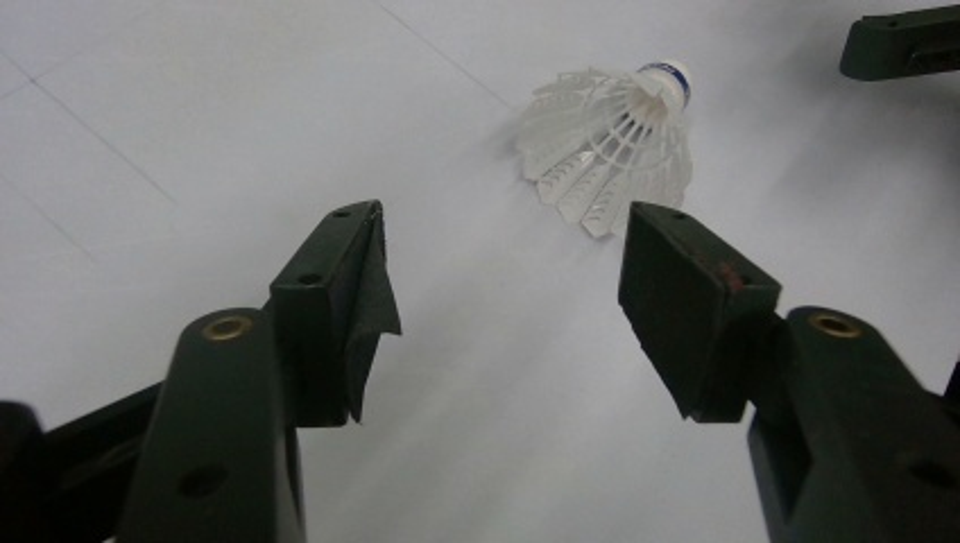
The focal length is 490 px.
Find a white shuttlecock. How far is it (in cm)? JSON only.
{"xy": [601, 143], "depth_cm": 20.5}
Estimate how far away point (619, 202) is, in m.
0.196
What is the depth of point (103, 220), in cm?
16.7
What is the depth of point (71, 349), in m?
0.153
